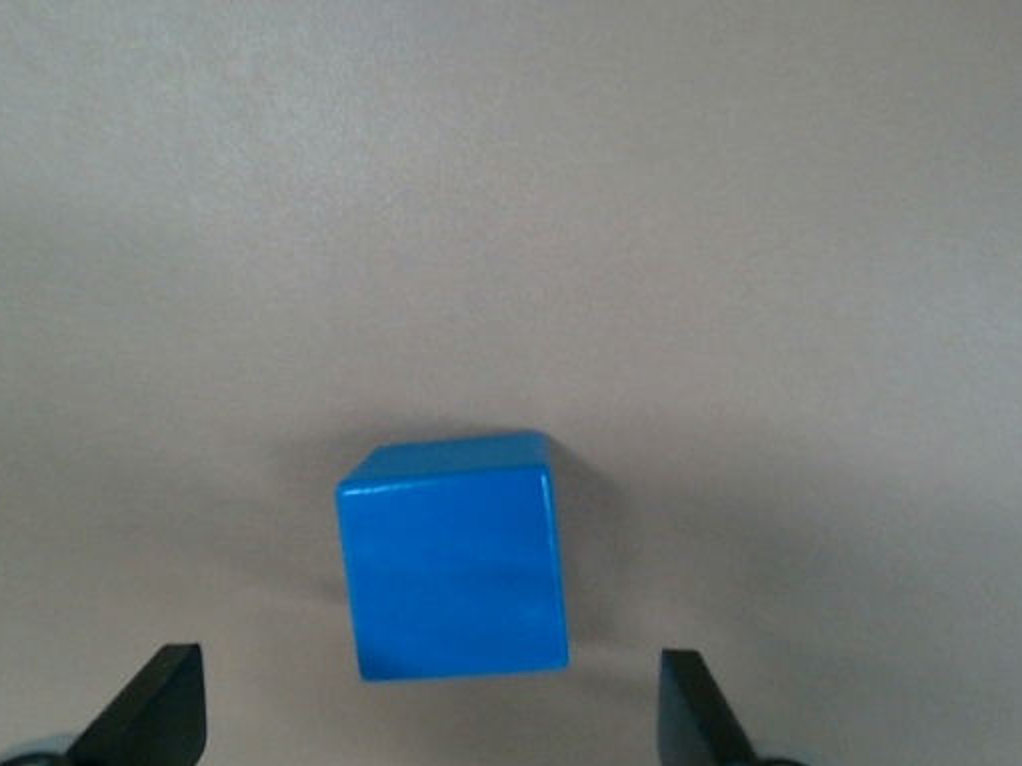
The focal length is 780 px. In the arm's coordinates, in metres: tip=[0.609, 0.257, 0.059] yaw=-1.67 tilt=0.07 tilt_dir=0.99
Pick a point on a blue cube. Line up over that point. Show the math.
Blue cube: pixel (455, 555)
Where the gripper would land: (447, 638)
Offset right in the picture ≈ 0.002 m
Offset up in the picture ≈ 0.020 m
Picture right, in the arm's axes = (cos(yaw), sin(yaw)) = (cos(-1.67), sin(-1.67)) = (-0.099, -0.995)
Picture up, in the arm's axes = (-sin(yaw), cos(yaw)) = (0.995, -0.099)
Move = offset right × picture right + offset up × picture up = 0.002 × (-0.099, -0.995) + 0.020 × (0.995, -0.099) = (0.020, -0.004) m
New position = tip + move = (0.609, 0.257) + (0.020, -0.004) = (0.629, 0.253) m
Distance to move = √(0.020² + (-0.004)²) = 0.02040 m
Lined up already (within 0.02 m)? 0.02040 ≥ 0.02, so no
